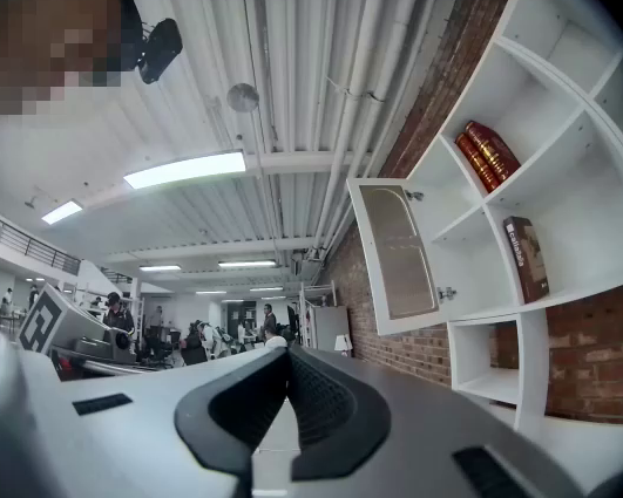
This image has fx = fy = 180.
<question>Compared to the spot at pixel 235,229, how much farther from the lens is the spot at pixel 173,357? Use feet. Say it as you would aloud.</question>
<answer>Two feet</answer>
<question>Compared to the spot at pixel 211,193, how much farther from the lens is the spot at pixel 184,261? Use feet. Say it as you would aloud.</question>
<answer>Five feet</answer>
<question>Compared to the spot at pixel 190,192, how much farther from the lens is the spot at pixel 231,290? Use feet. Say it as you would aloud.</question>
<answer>Eight feet</answer>
